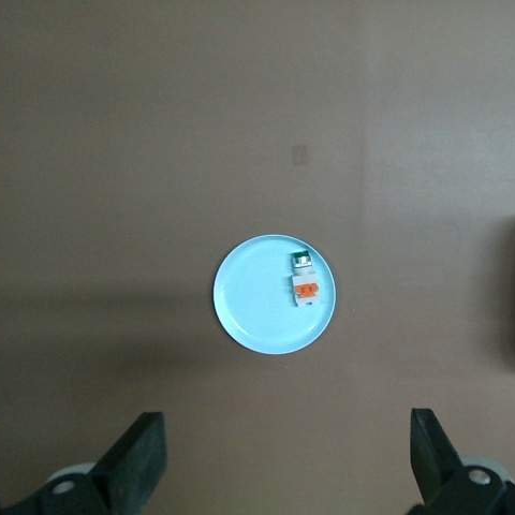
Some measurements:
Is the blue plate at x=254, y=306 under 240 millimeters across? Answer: yep
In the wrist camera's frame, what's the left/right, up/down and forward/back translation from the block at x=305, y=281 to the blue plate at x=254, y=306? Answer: 79 millimeters to the left, 39 millimeters down, 28 millimeters forward
